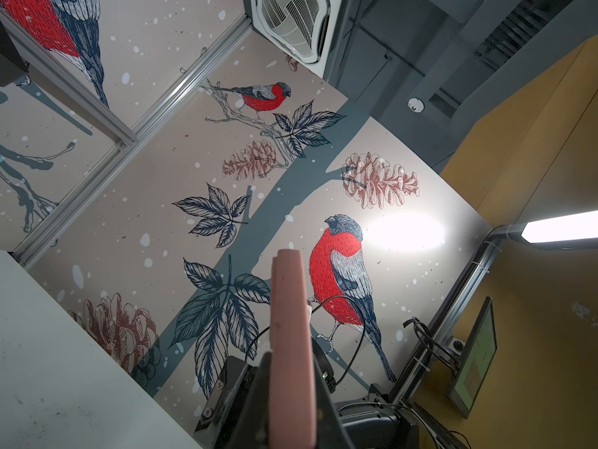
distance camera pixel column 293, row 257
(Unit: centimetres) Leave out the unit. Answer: 9.5
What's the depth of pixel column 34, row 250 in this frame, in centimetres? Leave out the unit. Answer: 66.5
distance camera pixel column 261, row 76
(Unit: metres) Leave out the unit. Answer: 0.797
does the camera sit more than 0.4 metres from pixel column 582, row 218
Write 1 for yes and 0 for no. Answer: 1
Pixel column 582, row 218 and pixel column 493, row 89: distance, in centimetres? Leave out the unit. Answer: 144.4
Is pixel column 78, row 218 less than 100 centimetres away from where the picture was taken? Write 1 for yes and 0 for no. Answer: 1
